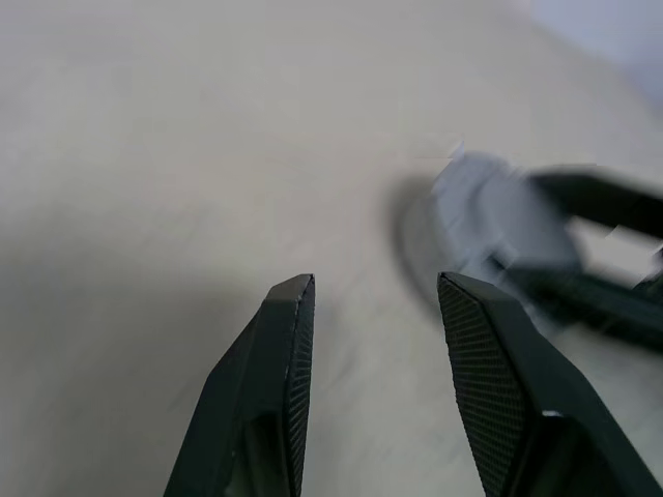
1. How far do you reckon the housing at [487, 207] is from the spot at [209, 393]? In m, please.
0.141 metres
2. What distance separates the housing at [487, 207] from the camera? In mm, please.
170 millimetres
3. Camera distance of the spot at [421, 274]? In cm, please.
17.9 centimetres
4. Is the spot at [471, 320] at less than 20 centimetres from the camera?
Yes
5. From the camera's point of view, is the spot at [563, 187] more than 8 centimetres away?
Yes
